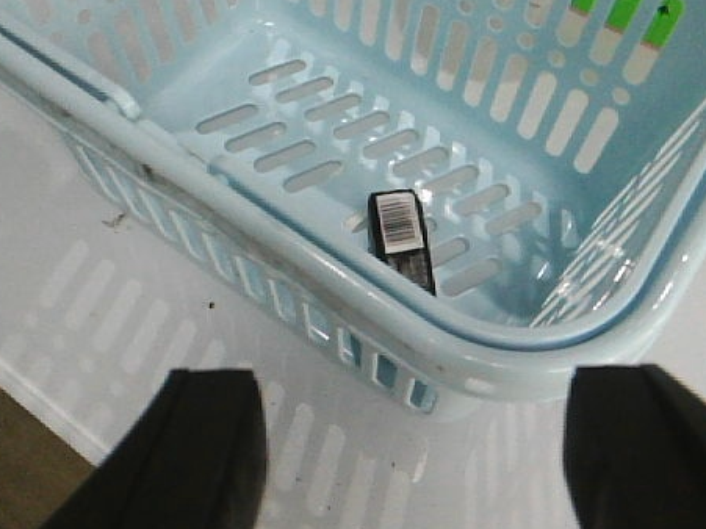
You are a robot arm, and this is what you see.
Q: What depth would a depth sensor at the camera report for the spot at (16, 395)? Answer in a sentence.
A: The image puts the spot at (16, 395) at a depth of 39.9 centimeters.
Q: Work out how far the spot at (146, 207) is from the spot at (166, 443). Answer in a sentence.
A: From the spot at (146, 207) to the spot at (166, 443) it is 30.4 centimeters.
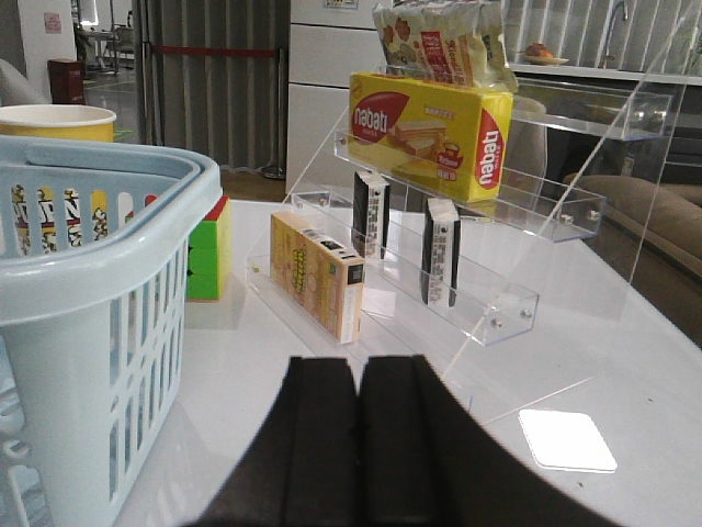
Q: What depth would a depth sensor at the camera report for the spot at (400, 37)? Answer in a sentence.
A: The image puts the spot at (400, 37) at a depth of 54.7 centimeters.
Q: Work out how far the spot at (400, 37) is from the spot at (423, 474). Answer in a sentence.
A: From the spot at (400, 37) to the spot at (423, 474) it is 52.8 centimeters.
